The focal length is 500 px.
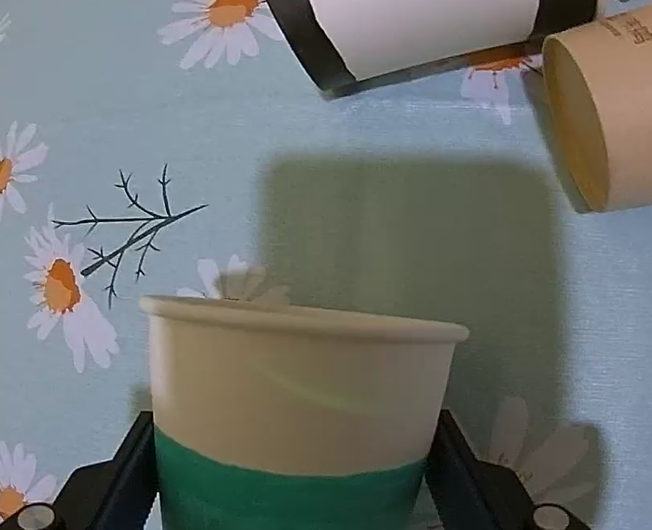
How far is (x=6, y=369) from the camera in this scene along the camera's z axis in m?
0.176

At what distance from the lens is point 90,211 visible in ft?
0.595

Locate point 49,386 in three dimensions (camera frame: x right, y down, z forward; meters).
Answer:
(-0.108, 0.046, 0.169)

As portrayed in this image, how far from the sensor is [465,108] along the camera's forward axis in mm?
156

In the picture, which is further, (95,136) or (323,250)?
(95,136)

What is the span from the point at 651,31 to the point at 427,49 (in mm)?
66

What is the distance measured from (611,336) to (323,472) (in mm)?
101

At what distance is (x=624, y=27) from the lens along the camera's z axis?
0.098 meters

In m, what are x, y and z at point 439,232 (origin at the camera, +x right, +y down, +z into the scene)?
(0.035, -0.010, 0.149)

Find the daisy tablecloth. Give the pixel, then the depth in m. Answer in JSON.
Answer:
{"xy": [377, 214], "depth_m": 0.155}

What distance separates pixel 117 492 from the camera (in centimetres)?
7.9

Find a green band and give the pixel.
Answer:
[287, 490]

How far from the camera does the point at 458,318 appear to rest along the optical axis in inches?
5.62

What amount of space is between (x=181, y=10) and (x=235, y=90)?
0.192ft

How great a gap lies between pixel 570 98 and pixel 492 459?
103mm

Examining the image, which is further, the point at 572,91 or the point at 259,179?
the point at 259,179

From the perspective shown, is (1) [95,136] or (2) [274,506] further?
(1) [95,136]

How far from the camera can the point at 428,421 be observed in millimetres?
92

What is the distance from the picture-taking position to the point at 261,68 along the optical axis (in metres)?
0.177
